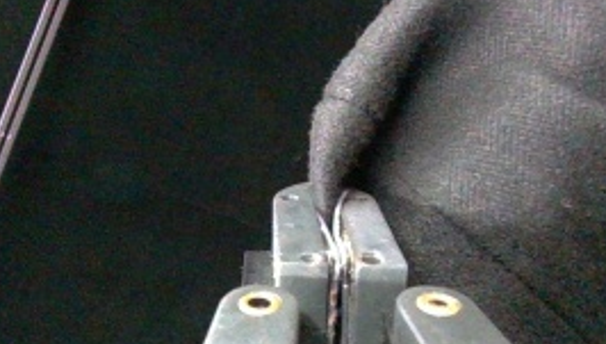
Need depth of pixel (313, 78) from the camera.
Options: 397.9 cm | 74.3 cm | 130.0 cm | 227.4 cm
130.0 cm
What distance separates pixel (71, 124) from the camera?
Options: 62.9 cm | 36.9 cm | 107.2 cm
107.2 cm
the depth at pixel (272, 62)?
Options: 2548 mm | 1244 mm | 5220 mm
1244 mm
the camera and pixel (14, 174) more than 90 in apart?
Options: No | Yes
No
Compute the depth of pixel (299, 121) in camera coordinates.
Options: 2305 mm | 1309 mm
1309 mm
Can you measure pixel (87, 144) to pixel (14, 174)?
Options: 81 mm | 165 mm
165 mm
